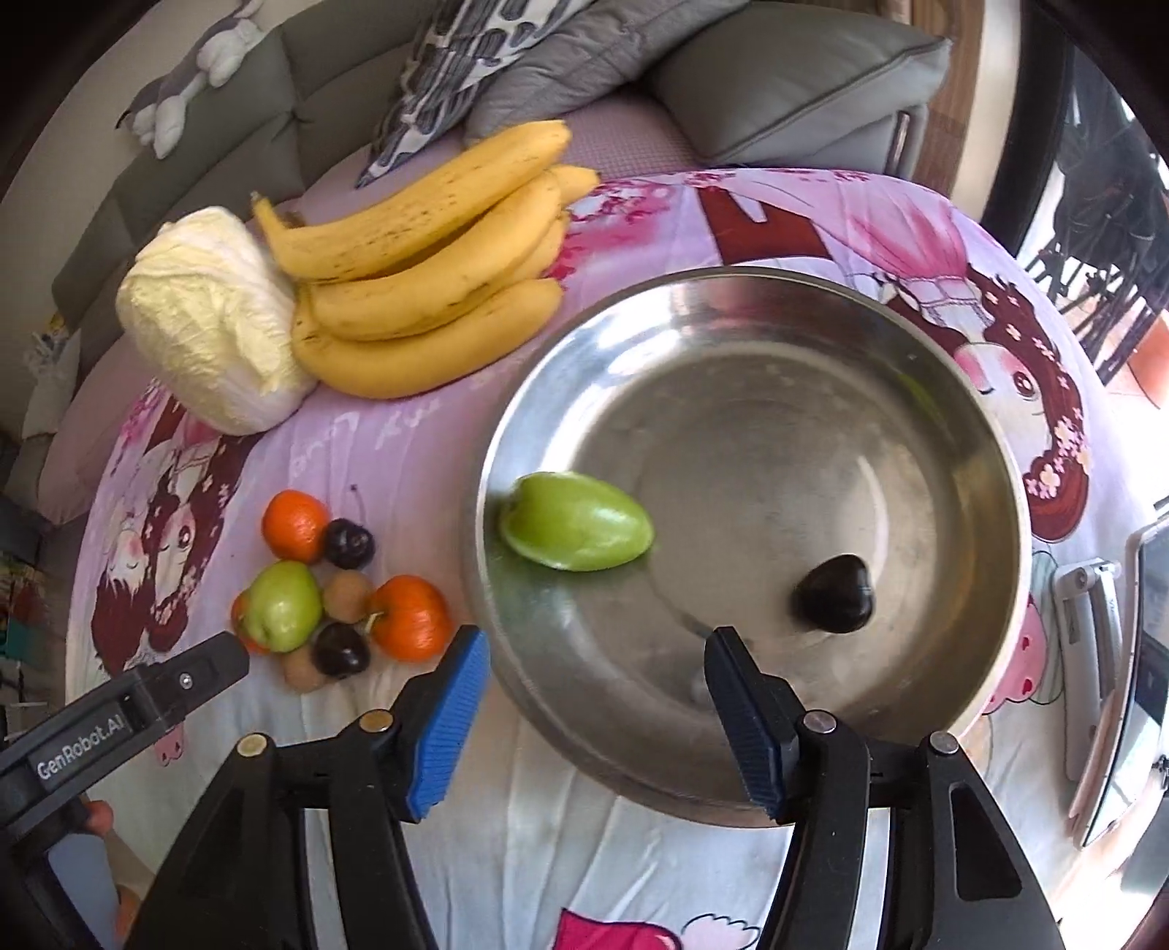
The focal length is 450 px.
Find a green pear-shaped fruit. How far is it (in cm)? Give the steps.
Position in the image: (577, 522)
Endpoints: (499, 504), (652, 542)
Span in pixels = sqrt((652 - 499)^2 + (542 - 504)^2) = 158 px
Real span ≈ 6.0 cm
Distance = focal length * real span / span in pixels = 450 * 6.0 / 158 = 17.1 cm
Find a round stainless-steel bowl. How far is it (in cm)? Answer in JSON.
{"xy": [950, 408], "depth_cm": 14.9}
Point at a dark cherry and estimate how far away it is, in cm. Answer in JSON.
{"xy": [836, 593], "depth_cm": 13.9}
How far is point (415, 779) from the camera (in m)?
0.063
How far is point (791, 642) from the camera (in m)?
0.154
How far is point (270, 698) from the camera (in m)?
0.181
